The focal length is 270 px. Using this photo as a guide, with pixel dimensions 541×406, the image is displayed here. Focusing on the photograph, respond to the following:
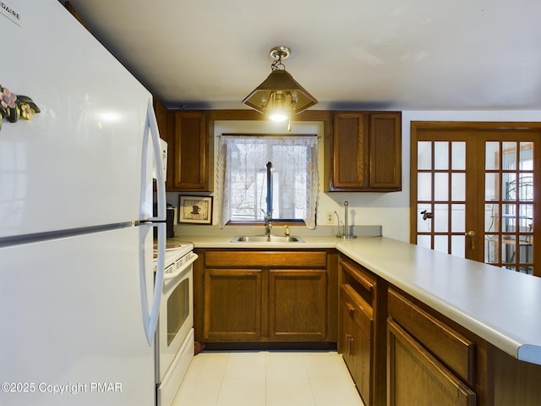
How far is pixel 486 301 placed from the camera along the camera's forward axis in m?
0.89

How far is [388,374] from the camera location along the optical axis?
1.31 meters

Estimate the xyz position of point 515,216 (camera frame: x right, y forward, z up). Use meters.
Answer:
(2.55, 2.80, -0.14)

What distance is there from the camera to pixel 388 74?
2061 mm

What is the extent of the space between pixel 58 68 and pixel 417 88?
2.52 meters

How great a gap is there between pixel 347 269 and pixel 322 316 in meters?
0.54

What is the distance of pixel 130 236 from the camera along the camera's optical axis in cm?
95

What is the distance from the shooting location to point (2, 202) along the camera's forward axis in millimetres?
500

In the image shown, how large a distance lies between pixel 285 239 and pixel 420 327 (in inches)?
67.2

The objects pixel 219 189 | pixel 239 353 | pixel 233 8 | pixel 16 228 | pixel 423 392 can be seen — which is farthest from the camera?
pixel 219 189

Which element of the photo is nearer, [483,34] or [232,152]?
[483,34]

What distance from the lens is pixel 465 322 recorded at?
0.79m

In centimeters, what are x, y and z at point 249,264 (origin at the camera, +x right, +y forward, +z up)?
(-17, 227, -52)

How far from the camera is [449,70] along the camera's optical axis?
1.99 meters

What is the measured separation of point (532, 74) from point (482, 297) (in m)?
2.12

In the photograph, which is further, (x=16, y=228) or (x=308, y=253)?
(x=308, y=253)

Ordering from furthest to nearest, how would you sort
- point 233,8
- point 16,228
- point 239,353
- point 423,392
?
point 239,353 → point 233,8 → point 423,392 → point 16,228

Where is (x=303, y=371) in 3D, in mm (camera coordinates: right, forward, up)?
(250, 2016, -1263)

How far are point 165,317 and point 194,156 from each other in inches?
59.1

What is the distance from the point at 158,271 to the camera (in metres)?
1.07

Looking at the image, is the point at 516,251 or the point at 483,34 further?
the point at 516,251

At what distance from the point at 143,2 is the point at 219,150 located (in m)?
1.52

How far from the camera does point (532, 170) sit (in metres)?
2.79
